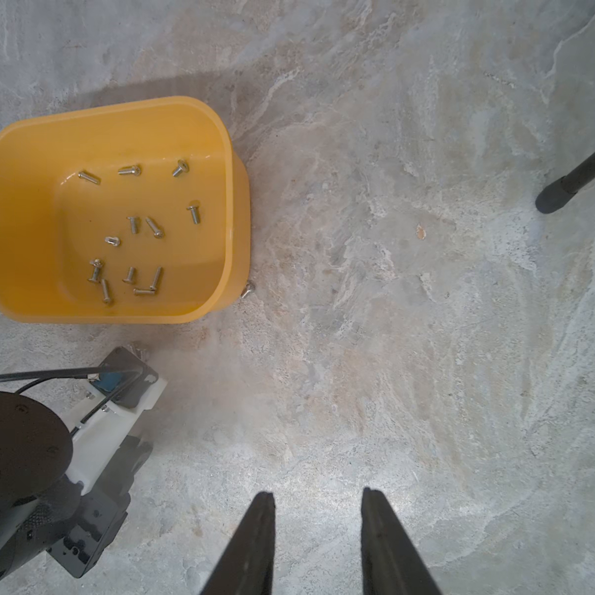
(1) Is the gripper going to be short of the storage box at (20, 220) even after moving 450 mm in the direction it points? (Y/N)
Solution: N
(2) You're looking through the wrist camera. How would you move to aim straight at the storage box at (20, 220)? Report lengths in mm.
Solution: 298 mm left / 18 mm up
